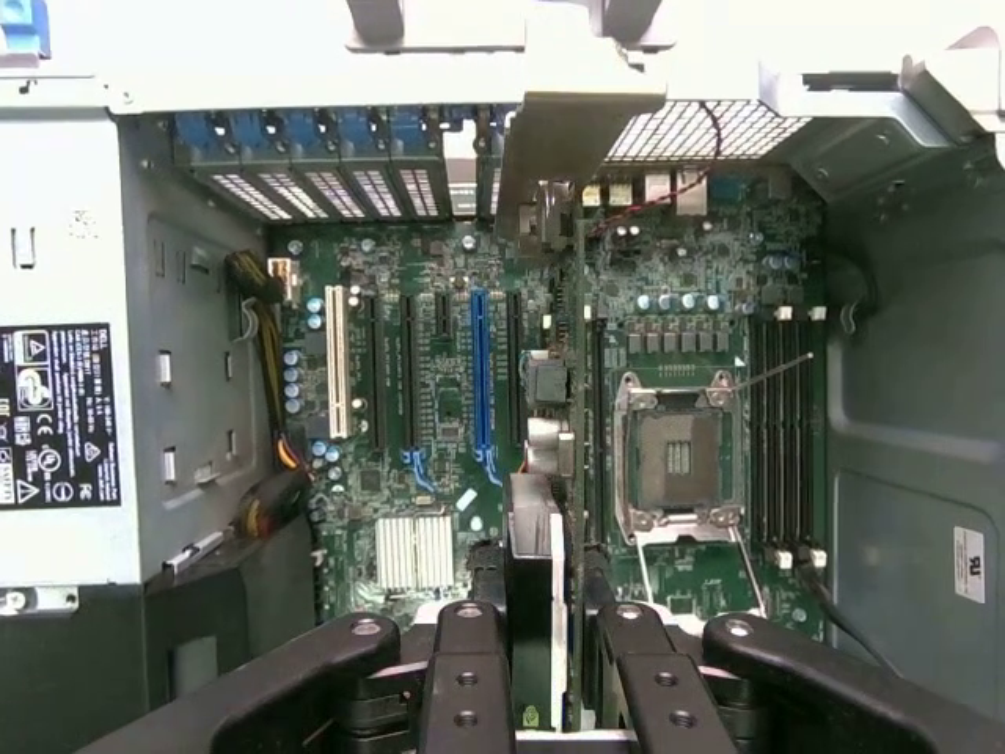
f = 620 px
**For the CPU socket, is its width over 10 cm? (yes/no)**
No.

**How far away from the viewer does the CPU socket sit, in centimeters?**
It's about 36.6 cm away.

**Need depth of the motherboard at 437,385 from the camera. Use centimeters.**
36.1 cm or so.

